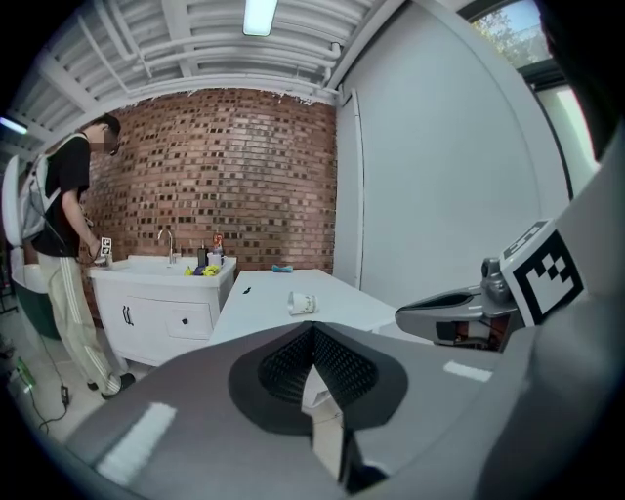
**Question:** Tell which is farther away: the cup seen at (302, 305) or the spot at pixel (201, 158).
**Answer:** the spot at pixel (201, 158)

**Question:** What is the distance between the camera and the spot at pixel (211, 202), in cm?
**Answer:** 99.1 cm

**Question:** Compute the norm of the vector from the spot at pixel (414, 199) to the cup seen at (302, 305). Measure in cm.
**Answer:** 67.9 cm

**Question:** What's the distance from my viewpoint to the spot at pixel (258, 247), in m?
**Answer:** 1.134 m

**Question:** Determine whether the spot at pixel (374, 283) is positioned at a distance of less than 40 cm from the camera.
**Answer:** no

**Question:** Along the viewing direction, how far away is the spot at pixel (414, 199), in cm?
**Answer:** 60.0 cm

